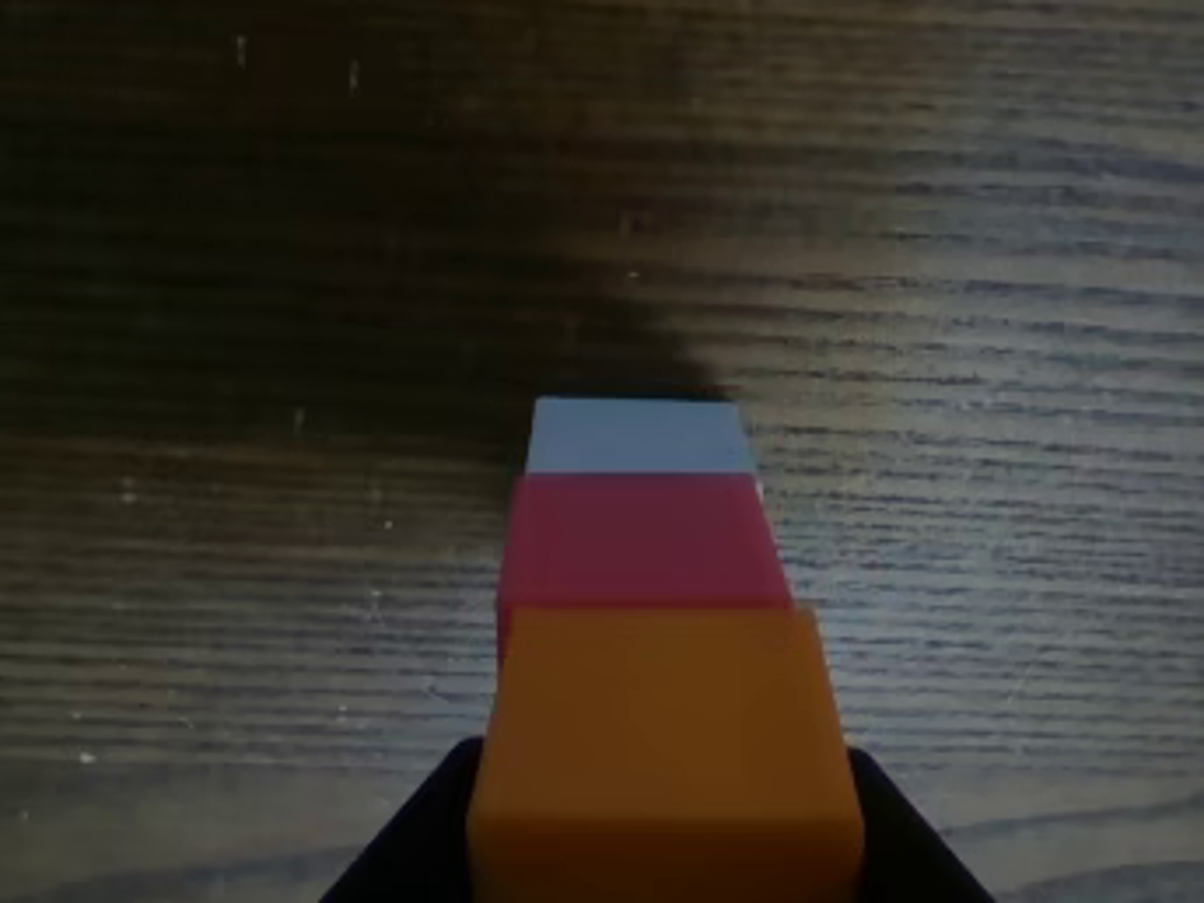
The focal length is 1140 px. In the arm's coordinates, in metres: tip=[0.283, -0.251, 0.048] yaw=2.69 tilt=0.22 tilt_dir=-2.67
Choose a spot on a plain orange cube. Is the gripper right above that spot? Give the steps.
Plain orange cube: pixel (663, 743)
Going straight down, the gripper lands at: (649, 814)
Offset right in the picture ≈ 0.001 m
Offset up in the picture ≈ 0.015 m
Picture right, in the arm's axes = (cos(yaw), sin(yaw)) = (cos(2.69), sin(2.69)) = (-0.900, 0.436)
Picture up, in the arm's axes = (-sin(yaw), cos(yaw)) = (-0.436, -0.900)
Move = offset right · picture right + offset up · picture up = 0.001 · (-0.900, 0.436) + 0.015 · (-0.436, -0.900) = (-0.007, -0.013) m
New position = tip + move = (0.283, -0.251) + (-0.007, -0.013) = (0.276, -0.264) m
Distance to move = √((-0.007)² + (-0.013)²) = 0.015 m
Lined up (within 0.02 m)? 0.015 < 0.02, so yes
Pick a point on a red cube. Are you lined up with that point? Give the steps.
Red cube: pixel (642, 540)
Going straight down, the gripper lands at: (649, 814)
Offset right in the picture ≈ 0.002 m
Offset up in the picture ≈ 0.017 m
Picture right, in the arm's axes = (cos(yaw), sin(yaw)) = (cos(2.69), sin(2.69)) = (-0.900, 0.436)
Picture up, in the arm's axes = (-sin(yaw), cos(yaw)) = (-0.436, -0.900)
Move = offset right · picture right + offset up · picture up = 0.002 · (-0.900, 0.436) + 0.017 · (-0.436, -0.900) = (-0.009, -0.014) m
New position = tip + move = (0.283, -0.251) + (-0.009, -0.014) = (0.274, -0.265) m
Distance to move = √((-0.009)² + (-0.014)²) = 0.017 m
Lined up (within 0.02 m)? 0.017 < 0.02, so yes
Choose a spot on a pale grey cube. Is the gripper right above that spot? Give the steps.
Pale grey cube: pixel (631, 439)
Going straight down, the gripper lands at: (649, 814)
Offset right in the picture ≈ 0.001 m
Offset up in the picture ≈ 0.018 m
Picture right, in the arm's axes = (cos(yaw), sin(yaw)) = (cos(2.69), sin(2.69)) = (-0.900, 0.436)
Picture up, in the arm's axes = (-sin(yaw), cos(yaw)) = (-0.436, -0.900)
Move = offset right · picture right + offset up · picture up = 0.001 · (-0.900, 0.436) + 0.018 · (-0.436, -0.900) = (-0.009, -0.016) m
New position = tip + move = (0.283, -0.251) + (-0.009, -0.016) = (0.274, -0.267) m
Distance to move = √((-0.009)² + (-0.016)²) = 0.018 m
Lined up (within 0.02 m)? 0.018 < 0.02, so yes
